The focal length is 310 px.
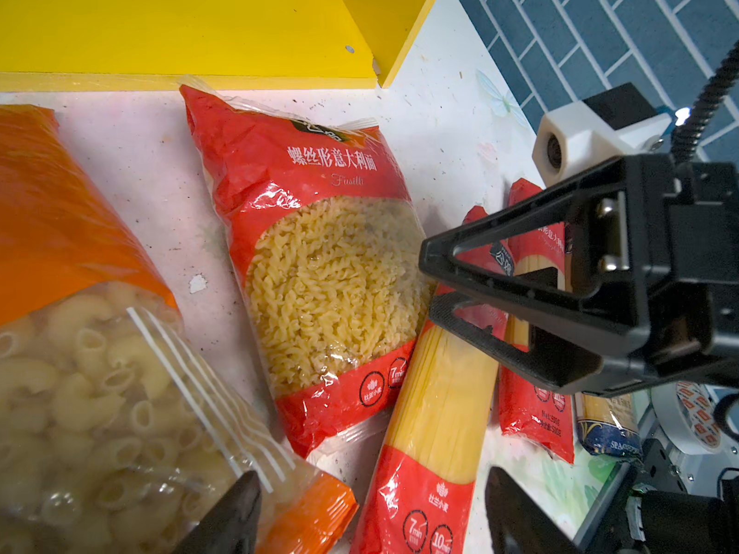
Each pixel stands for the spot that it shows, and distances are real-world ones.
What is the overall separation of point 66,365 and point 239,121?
0.153 m

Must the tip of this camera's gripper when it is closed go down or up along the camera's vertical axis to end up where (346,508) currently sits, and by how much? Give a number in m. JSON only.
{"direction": "down", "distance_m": 0.041}

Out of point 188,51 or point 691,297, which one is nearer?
point 691,297

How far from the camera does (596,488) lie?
0.293 meters

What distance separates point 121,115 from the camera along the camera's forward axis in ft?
0.731

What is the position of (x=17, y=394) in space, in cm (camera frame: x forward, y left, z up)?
(9.4, 10.9, -3.4)

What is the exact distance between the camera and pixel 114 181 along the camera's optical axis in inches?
8.03

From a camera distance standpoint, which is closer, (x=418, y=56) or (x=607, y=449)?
(x=607, y=449)

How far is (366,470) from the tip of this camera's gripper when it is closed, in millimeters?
131

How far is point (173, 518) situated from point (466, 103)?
1.649 ft

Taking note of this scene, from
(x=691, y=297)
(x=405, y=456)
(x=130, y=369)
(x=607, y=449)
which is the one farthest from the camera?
(x=607, y=449)

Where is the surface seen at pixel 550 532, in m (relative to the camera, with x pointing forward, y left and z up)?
(0.063, -0.040, -0.052)

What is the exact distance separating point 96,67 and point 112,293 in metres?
0.188

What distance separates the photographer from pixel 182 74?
24.6 cm

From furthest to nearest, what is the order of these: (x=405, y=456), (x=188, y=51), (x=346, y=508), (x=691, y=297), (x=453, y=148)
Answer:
(x=453, y=148)
(x=188, y=51)
(x=405, y=456)
(x=346, y=508)
(x=691, y=297)

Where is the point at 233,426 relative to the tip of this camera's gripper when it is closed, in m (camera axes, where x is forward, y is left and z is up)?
(0.027, 0.052, 0.004)

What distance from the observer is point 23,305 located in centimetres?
10.3

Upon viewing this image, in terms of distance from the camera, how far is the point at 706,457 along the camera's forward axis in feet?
1.296

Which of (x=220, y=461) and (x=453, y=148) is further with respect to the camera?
(x=453, y=148)

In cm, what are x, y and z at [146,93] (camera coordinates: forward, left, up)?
(23.7, 16.2, 12.4)

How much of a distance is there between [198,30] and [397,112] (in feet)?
0.649

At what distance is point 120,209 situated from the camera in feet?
0.652

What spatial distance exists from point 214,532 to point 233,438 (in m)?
0.053

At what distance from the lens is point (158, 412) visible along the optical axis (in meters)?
0.108

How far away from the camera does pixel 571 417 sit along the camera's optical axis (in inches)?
12.32

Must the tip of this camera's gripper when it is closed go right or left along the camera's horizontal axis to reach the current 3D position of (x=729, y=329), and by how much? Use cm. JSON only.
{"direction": "right", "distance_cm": 9.4}

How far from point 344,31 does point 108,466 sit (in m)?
0.405
